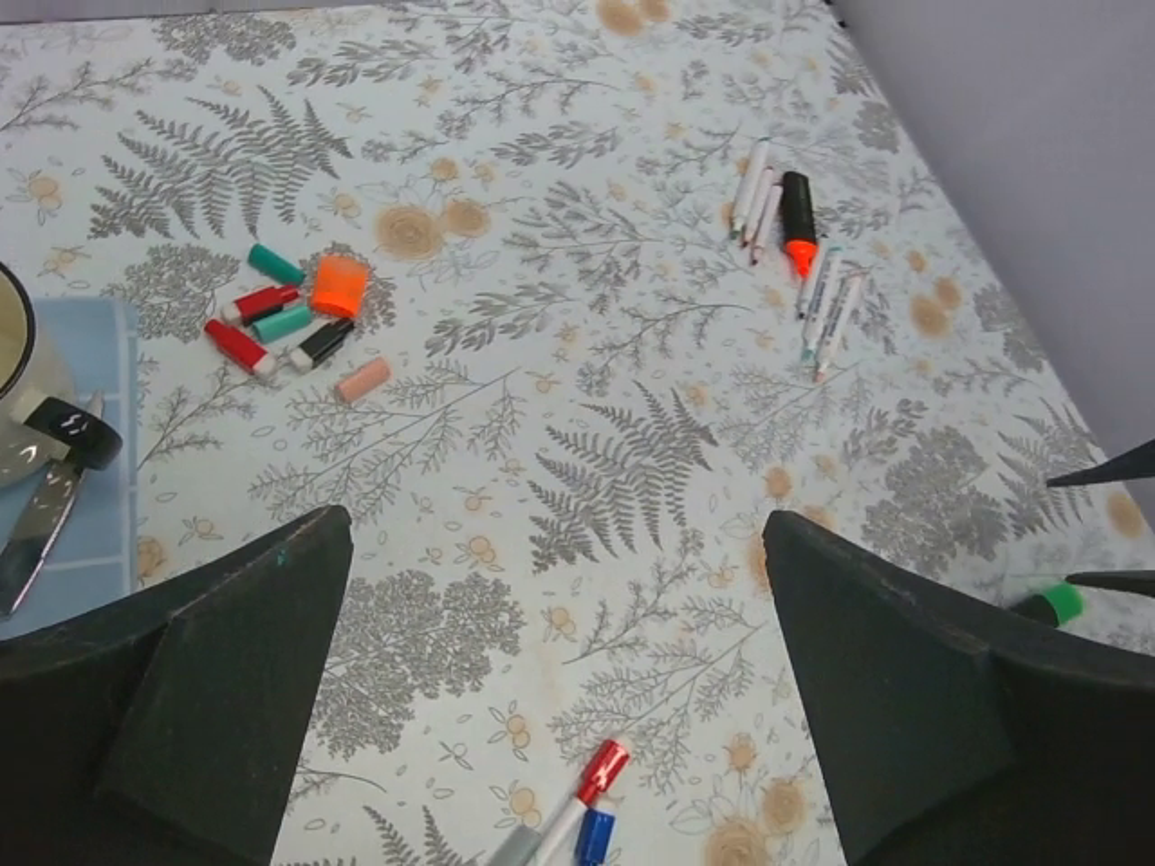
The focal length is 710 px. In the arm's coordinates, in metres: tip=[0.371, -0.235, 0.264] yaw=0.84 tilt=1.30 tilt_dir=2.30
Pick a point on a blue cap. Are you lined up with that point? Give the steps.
Blue cap: pixel (592, 834)
Going straight down, the gripper lands at: (388, 647)
Gap right in the image ≈ 0.108 m
Gap up in the image ≈ -0.087 m
Image right, in the arm's axes = (cos(yaw), sin(yaw)) = (cos(0.84), sin(0.84)) = (0.667, 0.745)
Image up, in the arm's axes = (-sin(yaw), cos(yaw)) = (-0.745, 0.667)
Move = gap right · image right + gap up · image up = 0.108 · (0.667, 0.745) + (-0.087) · (-0.745, 0.667) = (0.137, 0.022) m
Target = tip + move = (0.371, -0.235) + (0.137, 0.022) = (0.508, -0.213) m
Distance to move = √(0.137² + 0.022²) = 0.139 m
Lined up (within 0.02 m)? 0.139 ≥ 0.02, so no
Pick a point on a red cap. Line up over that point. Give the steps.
Red cap: pixel (607, 769)
Going straight down, the gripper lands at: (388, 647)
Gap right in the image ≈ 0.116 m
Gap up in the image ≈ -0.057 m
Image right, in the arm's axes = (cos(yaw), sin(yaw)) = (cos(0.84), sin(0.84)) = (0.667, 0.745)
Image up, in the arm's axes = (-sin(yaw), cos(yaw)) = (-0.745, 0.667)
Move = gap right · image right + gap up · image up = 0.116 · (0.667, 0.745) + (-0.057) · (-0.745, 0.667) = (0.120, 0.048) m
Target = tip + move = (0.371, -0.235) + (0.120, 0.048) = (0.491, -0.187) m
Distance to move = √(0.120² + 0.048²) = 0.129 m
Lined up before the move (within 0.02 m)? 0.129 ≥ 0.02, so no
